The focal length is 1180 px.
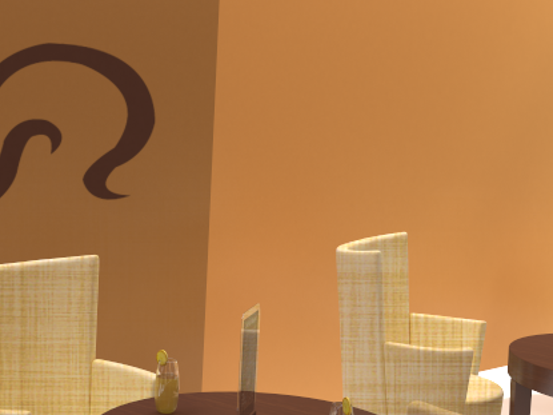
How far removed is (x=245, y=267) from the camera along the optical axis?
17.2 ft

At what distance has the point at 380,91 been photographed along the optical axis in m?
5.79

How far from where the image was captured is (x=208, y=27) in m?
4.95

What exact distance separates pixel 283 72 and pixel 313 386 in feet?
4.92

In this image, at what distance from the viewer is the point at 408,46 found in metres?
5.90

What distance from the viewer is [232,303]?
205 inches

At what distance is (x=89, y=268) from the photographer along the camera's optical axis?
392cm

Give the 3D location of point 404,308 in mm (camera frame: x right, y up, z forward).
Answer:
(540, -427, 5055)

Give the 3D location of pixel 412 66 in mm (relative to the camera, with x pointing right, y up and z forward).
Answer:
(682, 711, 5942)

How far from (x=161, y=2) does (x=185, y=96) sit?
16.1 inches

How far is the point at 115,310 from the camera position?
15.6ft

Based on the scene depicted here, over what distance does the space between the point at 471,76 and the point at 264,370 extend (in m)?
2.01

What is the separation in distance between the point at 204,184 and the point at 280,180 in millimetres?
463

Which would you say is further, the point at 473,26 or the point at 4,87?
the point at 473,26

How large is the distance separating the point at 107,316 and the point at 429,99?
2220mm

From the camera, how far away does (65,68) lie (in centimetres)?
445

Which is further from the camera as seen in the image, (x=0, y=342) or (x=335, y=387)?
(x=335, y=387)

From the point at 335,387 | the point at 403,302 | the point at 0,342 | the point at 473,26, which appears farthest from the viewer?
the point at 473,26

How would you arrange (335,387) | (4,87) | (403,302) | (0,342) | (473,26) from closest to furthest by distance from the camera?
(0,342)
(4,87)
(403,302)
(335,387)
(473,26)

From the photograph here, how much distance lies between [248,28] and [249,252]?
988 millimetres

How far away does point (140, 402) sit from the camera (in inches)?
135

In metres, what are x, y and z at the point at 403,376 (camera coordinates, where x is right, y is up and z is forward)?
(0.47, -0.62, 4.44)
